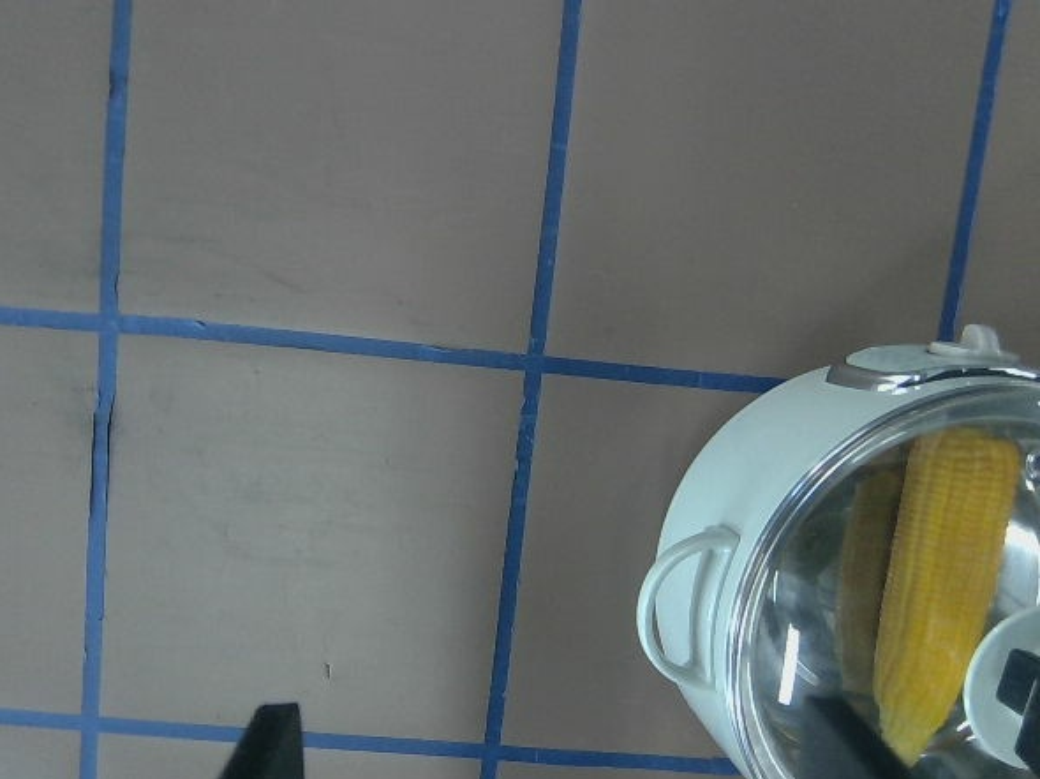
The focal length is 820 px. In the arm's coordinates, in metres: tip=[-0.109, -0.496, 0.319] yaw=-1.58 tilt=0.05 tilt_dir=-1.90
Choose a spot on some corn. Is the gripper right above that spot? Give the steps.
Corn: at (959, 489)
Where the gripper would land: (478, 458)
Error right in the picture ≈ 0.231 m
Error up in the picture ≈ -0.003 m
Picture right, in the arm's axes = (cos(yaw), sin(yaw)) = (cos(-1.58), sin(-1.58)) = (-0.009, -1.000)
Picture up, in the arm's axes = (-sin(yaw), cos(yaw)) = (1.000, -0.009)
Move = error right × picture right + error up × picture up = 0.231 × (-0.009, -1.000) + (-0.003) × (1.000, -0.009) = (-0.005, -0.231) m
New position = tip + move = (-0.109, -0.496) + (-0.005, -0.231) = (-0.114, -0.727) m
Length of the move = √((-0.005)² + (-0.231)²) = 0.231 m
Lined up (within 0.02 m)? 0.231 ≥ 0.02, so no
